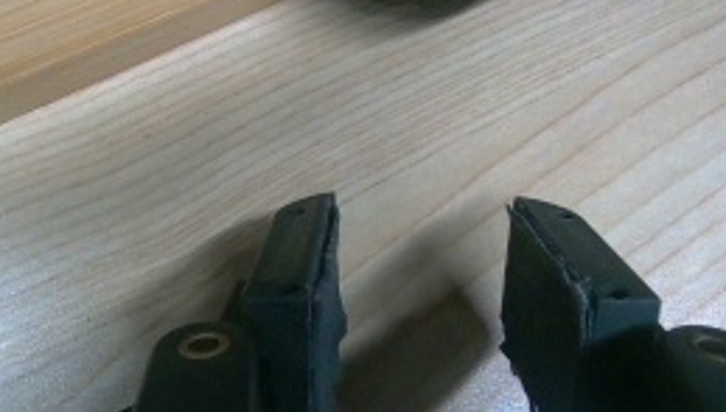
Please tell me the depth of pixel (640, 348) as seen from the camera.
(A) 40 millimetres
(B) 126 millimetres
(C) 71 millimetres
C
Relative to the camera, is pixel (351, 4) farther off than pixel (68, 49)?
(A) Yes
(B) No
A
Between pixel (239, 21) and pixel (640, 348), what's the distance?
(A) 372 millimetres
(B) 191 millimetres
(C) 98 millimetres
C
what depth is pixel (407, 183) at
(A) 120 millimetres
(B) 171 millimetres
A
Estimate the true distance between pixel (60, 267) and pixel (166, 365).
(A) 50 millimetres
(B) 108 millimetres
A
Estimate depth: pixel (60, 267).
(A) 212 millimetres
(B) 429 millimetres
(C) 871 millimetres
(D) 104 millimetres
D
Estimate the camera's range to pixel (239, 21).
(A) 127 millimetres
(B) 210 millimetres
A
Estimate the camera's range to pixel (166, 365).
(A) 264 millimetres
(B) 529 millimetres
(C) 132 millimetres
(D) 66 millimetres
D
